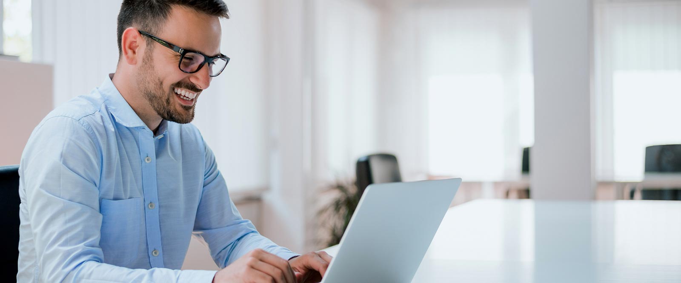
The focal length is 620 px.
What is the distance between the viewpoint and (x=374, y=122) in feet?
21.2

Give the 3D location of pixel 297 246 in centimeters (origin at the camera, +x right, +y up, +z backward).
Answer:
(-33, -81, -475)

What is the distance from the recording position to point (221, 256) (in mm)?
1550

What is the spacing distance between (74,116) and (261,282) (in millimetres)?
581

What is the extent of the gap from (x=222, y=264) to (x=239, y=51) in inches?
119

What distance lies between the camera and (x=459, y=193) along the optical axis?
6.41 meters

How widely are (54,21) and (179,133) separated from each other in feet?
5.95

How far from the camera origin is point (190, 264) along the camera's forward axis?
3.93 m

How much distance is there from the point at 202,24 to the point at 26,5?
1.90 metres

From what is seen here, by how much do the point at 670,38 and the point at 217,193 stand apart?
5232 millimetres

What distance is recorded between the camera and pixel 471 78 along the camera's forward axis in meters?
6.30

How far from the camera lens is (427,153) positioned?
6414mm

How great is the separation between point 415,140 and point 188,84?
519cm

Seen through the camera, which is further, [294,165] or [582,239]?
[294,165]

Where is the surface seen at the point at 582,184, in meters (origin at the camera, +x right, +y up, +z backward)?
(1.50, -0.27, -3.83)

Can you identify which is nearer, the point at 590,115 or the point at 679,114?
the point at 590,115

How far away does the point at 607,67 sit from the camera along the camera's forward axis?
5.67 m

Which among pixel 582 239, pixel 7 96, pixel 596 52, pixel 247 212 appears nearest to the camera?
pixel 582 239

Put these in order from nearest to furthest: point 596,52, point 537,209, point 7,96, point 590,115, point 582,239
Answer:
point 582,239
point 7,96
point 537,209
point 590,115
point 596,52

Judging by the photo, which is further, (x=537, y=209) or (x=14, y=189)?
(x=537, y=209)

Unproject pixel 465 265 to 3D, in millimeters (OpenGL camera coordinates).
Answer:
(274, -272, -1354)

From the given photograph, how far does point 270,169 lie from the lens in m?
4.82

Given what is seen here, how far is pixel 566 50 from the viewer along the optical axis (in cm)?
382
